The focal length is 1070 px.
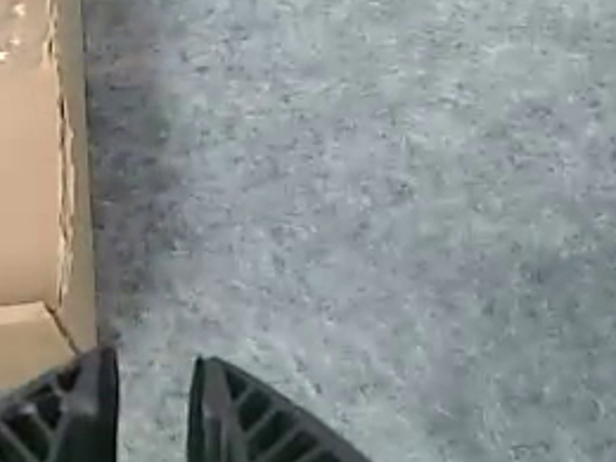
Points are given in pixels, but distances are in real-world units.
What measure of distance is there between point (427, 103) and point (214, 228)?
0.239ft

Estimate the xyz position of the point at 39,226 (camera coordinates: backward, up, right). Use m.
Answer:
(-0.300, 0.001, -0.077)

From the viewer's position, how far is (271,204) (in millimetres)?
301

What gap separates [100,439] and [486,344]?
176 mm

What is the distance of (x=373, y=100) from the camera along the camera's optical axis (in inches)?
12.40

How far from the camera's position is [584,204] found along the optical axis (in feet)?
0.971

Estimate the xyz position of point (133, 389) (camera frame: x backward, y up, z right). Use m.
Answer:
(-0.278, -0.042, -0.046)

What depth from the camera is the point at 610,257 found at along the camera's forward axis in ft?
0.947

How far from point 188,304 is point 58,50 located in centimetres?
7.6

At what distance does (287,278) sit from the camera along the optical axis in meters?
0.291

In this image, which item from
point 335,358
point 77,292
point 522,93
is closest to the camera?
point 77,292

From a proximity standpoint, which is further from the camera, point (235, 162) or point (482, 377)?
point (235, 162)

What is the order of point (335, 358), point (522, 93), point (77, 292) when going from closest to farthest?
1. point (77, 292)
2. point (335, 358)
3. point (522, 93)

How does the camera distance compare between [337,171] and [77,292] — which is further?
[337,171]

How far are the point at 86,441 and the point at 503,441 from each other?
17.1 cm

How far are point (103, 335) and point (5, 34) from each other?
0.363ft

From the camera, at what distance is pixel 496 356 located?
0.279 metres

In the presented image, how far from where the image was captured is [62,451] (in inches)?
4.43

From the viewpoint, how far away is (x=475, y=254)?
291mm

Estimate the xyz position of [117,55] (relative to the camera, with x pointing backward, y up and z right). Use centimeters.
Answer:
(-32.5, 5.4, -5.9)

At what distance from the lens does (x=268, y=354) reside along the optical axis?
282 millimetres

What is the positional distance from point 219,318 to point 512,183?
8.9 cm

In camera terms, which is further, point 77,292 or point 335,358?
point 335,358
